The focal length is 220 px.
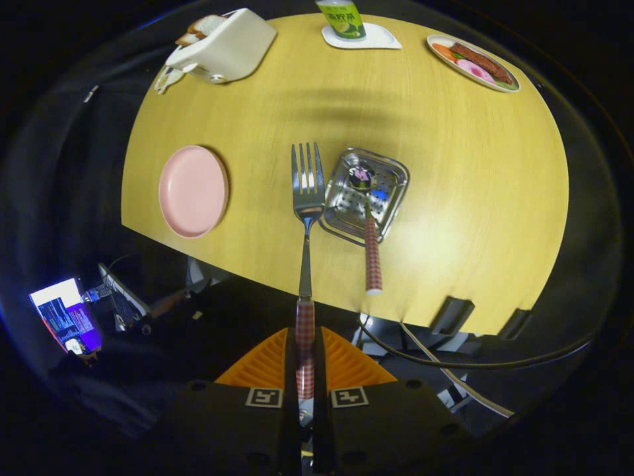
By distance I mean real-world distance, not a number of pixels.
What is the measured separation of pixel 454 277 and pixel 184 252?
0.538 meters

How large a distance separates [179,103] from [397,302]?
27.49 inches

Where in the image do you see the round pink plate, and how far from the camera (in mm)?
[193,191], 386 mm

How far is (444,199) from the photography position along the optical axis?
0.256 m

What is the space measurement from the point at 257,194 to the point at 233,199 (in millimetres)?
52

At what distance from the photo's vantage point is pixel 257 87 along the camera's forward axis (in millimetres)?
300

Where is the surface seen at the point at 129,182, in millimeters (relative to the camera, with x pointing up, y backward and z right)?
(220, -481, -604)

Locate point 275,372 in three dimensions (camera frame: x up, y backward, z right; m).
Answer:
(-0.070, -0.079, -0.018)

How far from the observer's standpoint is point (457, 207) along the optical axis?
25.1 centimetres

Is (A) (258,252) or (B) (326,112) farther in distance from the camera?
(A) (258,252)

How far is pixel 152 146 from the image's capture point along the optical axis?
416 millimetres

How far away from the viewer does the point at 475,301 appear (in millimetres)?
259

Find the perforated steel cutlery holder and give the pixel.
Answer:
(391, 168)

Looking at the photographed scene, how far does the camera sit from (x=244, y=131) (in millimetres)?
328

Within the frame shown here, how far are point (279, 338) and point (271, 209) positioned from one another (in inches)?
10.36

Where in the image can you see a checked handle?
(371,254)

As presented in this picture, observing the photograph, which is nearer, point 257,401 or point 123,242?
point 257,401

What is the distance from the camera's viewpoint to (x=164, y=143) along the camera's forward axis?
0.399 metres

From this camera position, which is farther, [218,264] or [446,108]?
[218,264]

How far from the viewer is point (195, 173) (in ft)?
1.223

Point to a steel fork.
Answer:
(307,198)
